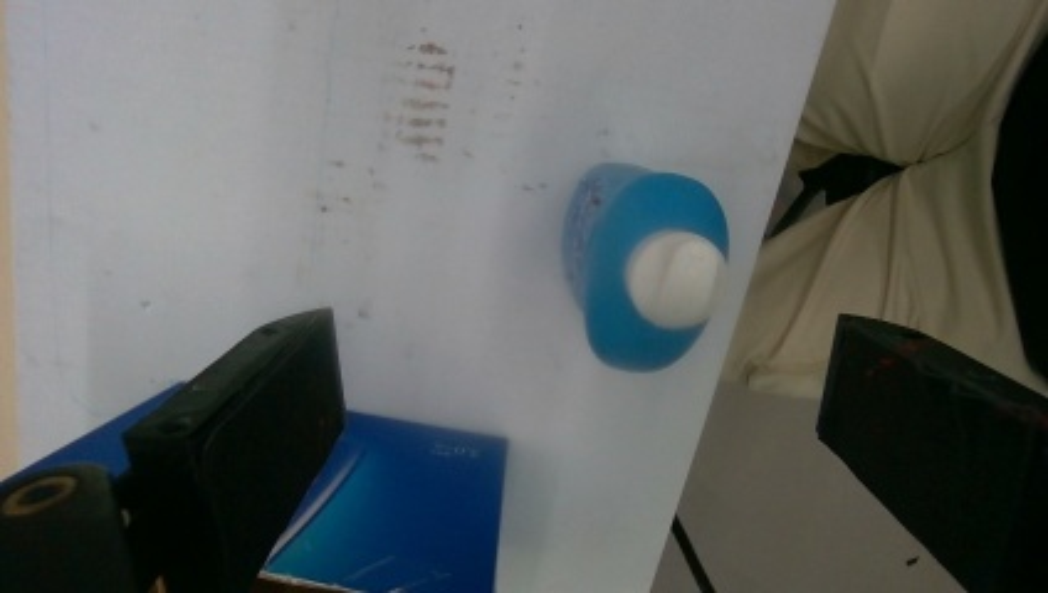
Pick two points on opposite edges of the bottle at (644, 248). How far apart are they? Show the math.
True size ≈ 7.7 cm
Opposite edges: (621, 365), (659, 174)
Size in pixels = √((659 − 621)² + (365 − 174)²) = 195 px
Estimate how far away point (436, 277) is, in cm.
37.2
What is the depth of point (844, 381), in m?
0.090
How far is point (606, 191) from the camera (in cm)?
24.8
